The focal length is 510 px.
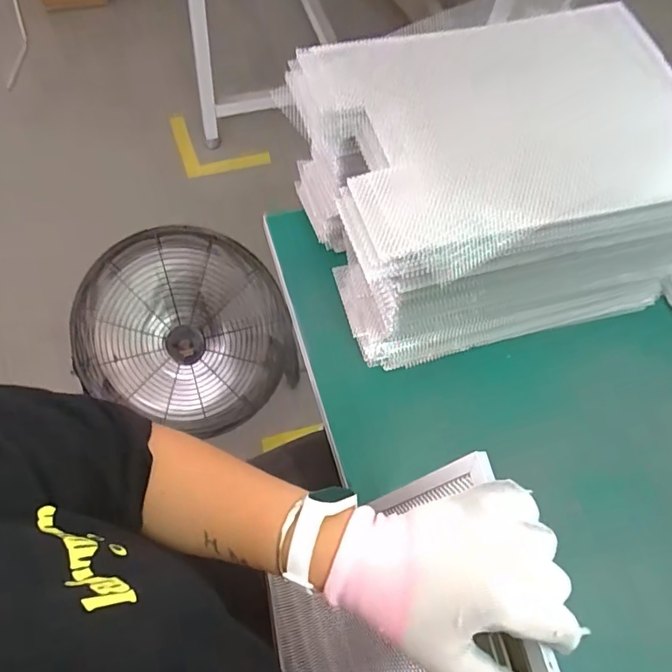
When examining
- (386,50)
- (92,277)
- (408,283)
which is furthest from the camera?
(92,277)

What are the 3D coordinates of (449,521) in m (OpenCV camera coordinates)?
(0.069, 0.114, 0.310)

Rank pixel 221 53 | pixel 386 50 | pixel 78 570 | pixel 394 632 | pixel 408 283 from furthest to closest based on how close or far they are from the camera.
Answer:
pixel 221 53 → pixel 386 50 → pixel 408 283 → pixel 394 632 → pixel 78 570

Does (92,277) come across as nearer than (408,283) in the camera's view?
No

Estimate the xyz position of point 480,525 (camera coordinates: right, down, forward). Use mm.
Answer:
(85, 114, 302)

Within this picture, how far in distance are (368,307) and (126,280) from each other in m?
0.624

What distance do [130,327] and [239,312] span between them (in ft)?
0.725

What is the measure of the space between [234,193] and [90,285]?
91.5 cm

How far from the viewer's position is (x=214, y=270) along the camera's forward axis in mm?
1044

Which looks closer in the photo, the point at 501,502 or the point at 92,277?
the point at 501,502

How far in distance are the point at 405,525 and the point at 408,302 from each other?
223 mm

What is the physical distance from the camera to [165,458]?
361 millimetres

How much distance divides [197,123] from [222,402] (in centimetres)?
103.2

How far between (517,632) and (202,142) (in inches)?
68.84

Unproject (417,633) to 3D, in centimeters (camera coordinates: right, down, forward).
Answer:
(4.7, 17.0, 27.9)

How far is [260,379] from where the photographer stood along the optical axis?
1.101 m

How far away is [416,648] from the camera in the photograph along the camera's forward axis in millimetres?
279

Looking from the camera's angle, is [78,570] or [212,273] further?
[212,273]

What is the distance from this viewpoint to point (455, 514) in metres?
0.313

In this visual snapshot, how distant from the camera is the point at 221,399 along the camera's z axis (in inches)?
43.07

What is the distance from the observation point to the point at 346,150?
52.7 centimetres

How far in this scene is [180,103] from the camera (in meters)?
1.663

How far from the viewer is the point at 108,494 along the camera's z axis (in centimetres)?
30.6
